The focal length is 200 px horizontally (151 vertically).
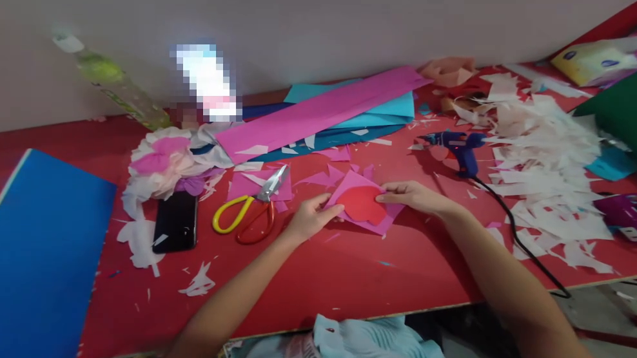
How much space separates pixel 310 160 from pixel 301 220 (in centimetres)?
19.0

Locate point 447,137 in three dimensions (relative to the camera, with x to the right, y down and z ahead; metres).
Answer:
(0.229, -0.095, 0.399)

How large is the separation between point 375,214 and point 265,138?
0.303 m

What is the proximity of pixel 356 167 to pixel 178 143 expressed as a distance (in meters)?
0.370

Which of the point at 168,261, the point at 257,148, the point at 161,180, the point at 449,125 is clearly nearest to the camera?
the point at 168,261

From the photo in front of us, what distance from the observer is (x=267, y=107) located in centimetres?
47.0

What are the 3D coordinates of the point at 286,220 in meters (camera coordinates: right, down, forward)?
(-0.059, 0.100, 0.356)

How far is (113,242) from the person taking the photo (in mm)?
316

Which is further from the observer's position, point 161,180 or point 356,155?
point 356,155

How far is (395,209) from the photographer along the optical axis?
351 millimetres

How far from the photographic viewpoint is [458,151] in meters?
0.397

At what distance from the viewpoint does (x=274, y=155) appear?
0.436 meters

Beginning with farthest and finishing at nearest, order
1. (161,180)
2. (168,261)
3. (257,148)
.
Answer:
1. (257,148)
2. (161,180)
3. (168,261)

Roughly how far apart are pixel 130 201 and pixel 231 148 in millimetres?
231

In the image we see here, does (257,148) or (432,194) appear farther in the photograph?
(257,148)

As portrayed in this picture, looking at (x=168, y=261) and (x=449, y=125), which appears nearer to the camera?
(x=168, y=261)

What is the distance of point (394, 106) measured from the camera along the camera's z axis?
483mm

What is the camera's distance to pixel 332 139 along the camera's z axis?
1.510 feet

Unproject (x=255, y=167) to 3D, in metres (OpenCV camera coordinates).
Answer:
(-0.132, -0.032, 0.419)

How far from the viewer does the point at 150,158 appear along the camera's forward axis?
0.368m

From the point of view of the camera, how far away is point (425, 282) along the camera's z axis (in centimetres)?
30.6

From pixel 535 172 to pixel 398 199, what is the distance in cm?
30.0

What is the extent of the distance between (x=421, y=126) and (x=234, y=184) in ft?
1.460
